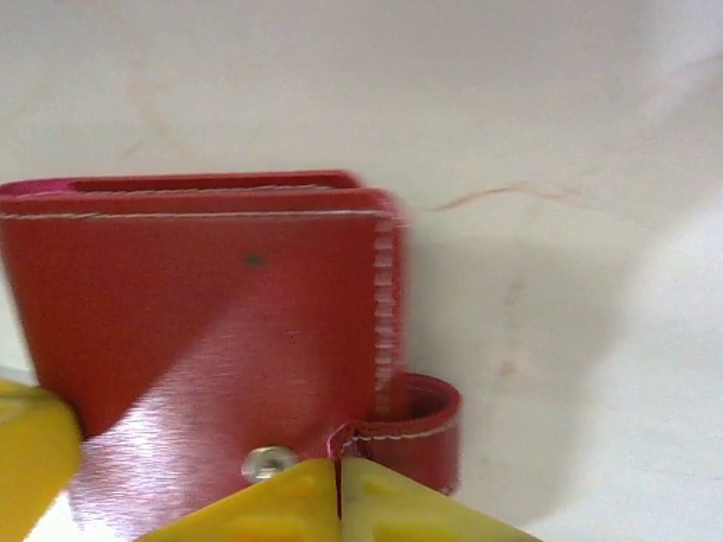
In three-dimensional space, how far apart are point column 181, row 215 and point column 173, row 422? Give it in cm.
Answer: 4 cm
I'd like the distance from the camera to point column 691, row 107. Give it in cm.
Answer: 9 cm
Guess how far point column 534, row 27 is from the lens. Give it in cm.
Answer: 9 cm
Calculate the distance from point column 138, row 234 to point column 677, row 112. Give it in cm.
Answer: 9 cm
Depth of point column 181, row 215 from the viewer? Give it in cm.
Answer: 9 cm
